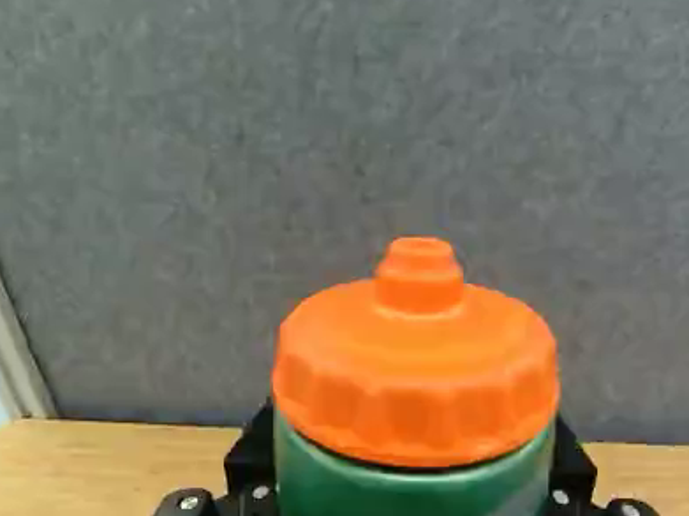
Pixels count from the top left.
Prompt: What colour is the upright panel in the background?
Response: The panel in the background is grey.

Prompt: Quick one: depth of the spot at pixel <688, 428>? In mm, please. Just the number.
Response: 407

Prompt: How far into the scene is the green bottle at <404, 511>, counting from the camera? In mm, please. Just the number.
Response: 73

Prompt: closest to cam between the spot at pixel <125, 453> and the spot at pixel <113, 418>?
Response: spot at pixel <125, 453>

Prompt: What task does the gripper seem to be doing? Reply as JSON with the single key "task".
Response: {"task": "gripping a bottle"}

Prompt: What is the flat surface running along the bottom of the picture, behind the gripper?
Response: It is a light wooden tabletop.

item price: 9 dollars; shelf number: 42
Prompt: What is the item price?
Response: The item price is 9 dollars.

